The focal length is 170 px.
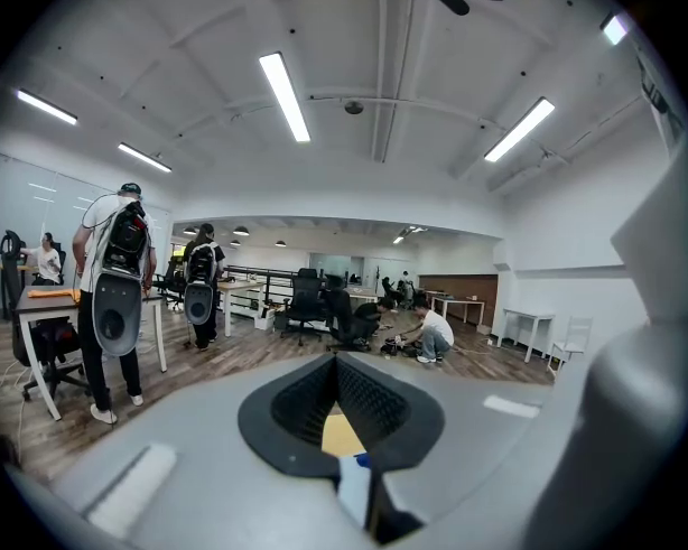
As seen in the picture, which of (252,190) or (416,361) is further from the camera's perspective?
(252,190)

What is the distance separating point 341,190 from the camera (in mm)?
3026

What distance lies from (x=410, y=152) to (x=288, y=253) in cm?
432.1

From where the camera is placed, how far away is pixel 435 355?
6.918 ft

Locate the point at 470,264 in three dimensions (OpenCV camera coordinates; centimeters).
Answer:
(373.9, -27.9, 437.9)

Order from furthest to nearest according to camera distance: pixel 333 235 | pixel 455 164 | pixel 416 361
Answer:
pixel 333 235, pixel 455 164, pixel 416 361

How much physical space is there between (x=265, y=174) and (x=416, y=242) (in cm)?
472.4

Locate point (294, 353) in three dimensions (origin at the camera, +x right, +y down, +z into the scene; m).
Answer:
(-0.662, 1.061, 2.103)

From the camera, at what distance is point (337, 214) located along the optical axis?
3.037 m

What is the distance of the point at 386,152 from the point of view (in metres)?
2.705

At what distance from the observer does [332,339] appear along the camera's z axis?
2.732 m

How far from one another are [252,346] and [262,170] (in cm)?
348.2

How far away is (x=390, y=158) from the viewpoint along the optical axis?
2.859m

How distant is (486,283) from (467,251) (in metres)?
1.237

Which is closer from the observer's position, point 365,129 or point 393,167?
point 365,129

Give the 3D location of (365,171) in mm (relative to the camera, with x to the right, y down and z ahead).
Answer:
(444, -2027, 2994)

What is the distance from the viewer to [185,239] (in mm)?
5595

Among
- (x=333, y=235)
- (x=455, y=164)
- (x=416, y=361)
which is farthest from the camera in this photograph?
(x=333, y=235)

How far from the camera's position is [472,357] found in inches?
87.92

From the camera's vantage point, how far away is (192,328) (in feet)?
6.934

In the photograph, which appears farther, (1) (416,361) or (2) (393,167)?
(2) (393,167)

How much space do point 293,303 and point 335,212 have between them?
182.3 cm

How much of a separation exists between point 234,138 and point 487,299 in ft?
22.758
